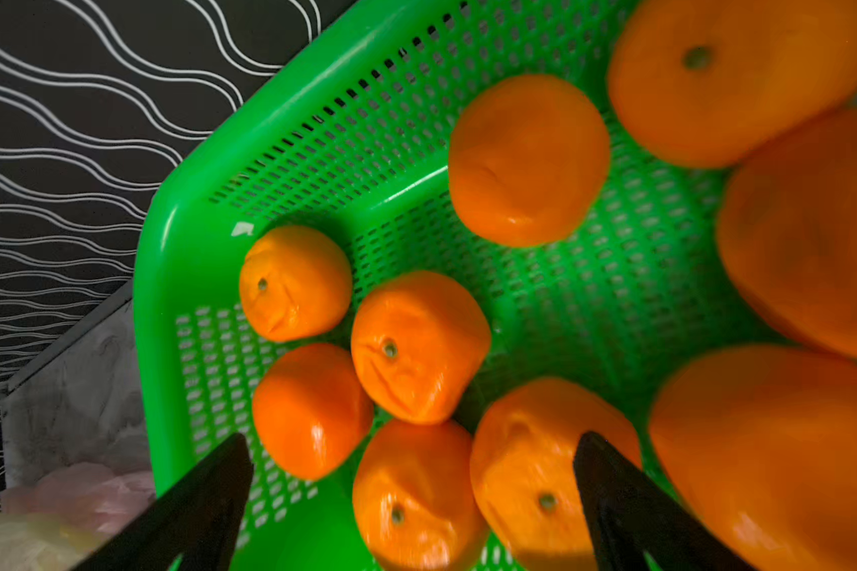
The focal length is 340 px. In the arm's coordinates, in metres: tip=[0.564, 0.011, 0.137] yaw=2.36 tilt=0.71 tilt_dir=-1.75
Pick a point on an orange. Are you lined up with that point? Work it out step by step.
Orange: pixel (530, 138)
Spot straight below the gripper: (502, 376)
Error right in the image ≈ 0.025 m
Error up in the image ≈ 0.105 m
Image right, in the arm's axes = (cos(yaw), sin(yaw)) = (cos(2.36), sin(2.36)) = (-0.710, 0.704)
Image up, in the arm's axes = (-sin(yaw), cos(yaw)) = (-0.704, -0.710)
Move = error right × image right + error up × image up = 0.025 × (-0.710, 0.704) + 0.105 × (-0.704, -0.710) = (-0.092, -0.057) m
Goal = tip + move = (0.564, 0.011) + (-0.092, -0.057) = (0.472, -0.046) m
Distance to move = √((-0.092)² + (-0.057)²) = 0.108 m
Lined up (within 0.02 m)? 0.108 ≥ 0.02, so no
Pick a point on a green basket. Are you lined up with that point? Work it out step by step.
Green basket: pixel (607, 304)
Spot straight below the gripper: (502, 376)
Error right in the image ≈ 0.055 m
Error up in the image ≈ 0.039 m
Image right, in the arm's axes = (cos(yaw), sin(yaw)) = (cos(2.36), sin(2.36)) = (-0.710, 0.704)
Image up, in the arm's axes = (-sin(yaw), cos(yaw)) = (-0.704, -0.710)
Move = error right × image right + error up × image up = 0.055 × (-0.710, 0.704) + 0.039 × (-0.704, -0.710) = (-0.067, 0.011) m
Goal = tip + move = (0.564, 0.011) + (-0.067, 0.011) = (0.497, 0.022) m
Distance to move = √((-0.067)² + 0.011²) = 0.068 m
Lined up (within 0.02 m)? 0.068 ≥ 0.02, so no
